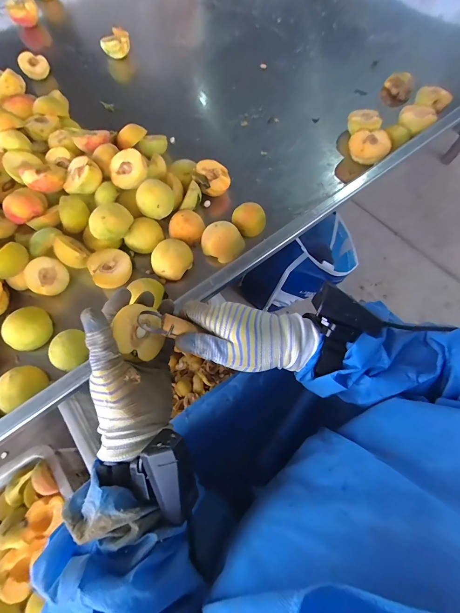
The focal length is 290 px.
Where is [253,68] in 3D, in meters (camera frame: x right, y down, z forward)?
(0.052, -0.536, 0.654)

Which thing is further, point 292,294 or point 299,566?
point 292,294

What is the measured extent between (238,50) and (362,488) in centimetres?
87.7

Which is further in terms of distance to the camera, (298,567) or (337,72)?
(337,72)

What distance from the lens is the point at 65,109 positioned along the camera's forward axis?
558 millimetres

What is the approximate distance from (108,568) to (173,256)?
354 mm

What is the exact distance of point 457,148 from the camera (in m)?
0.906

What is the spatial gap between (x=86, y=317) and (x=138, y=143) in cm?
40.8

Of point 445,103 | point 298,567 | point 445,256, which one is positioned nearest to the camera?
point 298,567

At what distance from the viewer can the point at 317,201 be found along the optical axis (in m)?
0.531

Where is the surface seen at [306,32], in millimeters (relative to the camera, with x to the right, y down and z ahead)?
(179, -642, 680)

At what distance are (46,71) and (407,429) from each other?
0.916m

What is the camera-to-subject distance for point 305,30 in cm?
68.7

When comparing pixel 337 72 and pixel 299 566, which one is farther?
pixel 337 72

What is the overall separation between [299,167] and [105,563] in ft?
2.019

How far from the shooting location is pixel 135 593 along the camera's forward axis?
206mm

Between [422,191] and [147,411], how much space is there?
1068 mm

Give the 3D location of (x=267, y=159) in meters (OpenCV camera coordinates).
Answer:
(0.072, -0.283, 0.560)

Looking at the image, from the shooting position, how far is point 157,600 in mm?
213

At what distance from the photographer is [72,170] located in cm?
46.6

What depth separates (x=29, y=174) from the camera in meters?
0.446

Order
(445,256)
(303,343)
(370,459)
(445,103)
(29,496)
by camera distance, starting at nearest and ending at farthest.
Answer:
(370,459) → (303,343) → (29,496) → (445,103) → (445,256)

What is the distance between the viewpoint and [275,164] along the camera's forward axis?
55.7 cm
